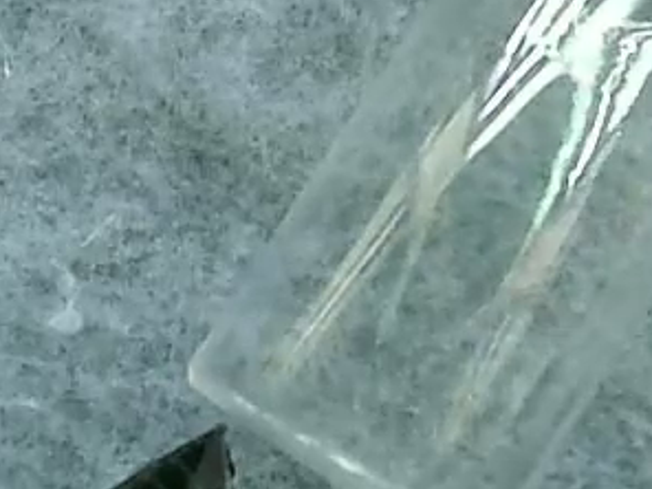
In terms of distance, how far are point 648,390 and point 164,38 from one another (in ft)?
0.278

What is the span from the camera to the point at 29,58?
14.7cm

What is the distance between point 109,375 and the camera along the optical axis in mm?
138

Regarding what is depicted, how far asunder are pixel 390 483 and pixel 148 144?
0.059m

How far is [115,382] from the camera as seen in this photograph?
5.42 inches

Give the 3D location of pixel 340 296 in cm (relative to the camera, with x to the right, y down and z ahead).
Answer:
(0.2, 0.7, 14.0)

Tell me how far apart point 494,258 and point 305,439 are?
0.120 feet

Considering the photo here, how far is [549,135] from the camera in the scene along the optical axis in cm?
14.4

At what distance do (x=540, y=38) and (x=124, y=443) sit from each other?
0.082m

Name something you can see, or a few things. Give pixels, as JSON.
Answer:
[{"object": "clear bottle", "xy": [525, 164]}]

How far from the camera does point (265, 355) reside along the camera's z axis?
13.8 centimetres

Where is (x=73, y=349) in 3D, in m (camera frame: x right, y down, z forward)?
(-0.036, 0.015, 0.138)

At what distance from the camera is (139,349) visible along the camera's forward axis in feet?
0.455

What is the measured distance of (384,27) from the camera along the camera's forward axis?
0.485 feet

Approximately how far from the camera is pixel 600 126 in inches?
5.69
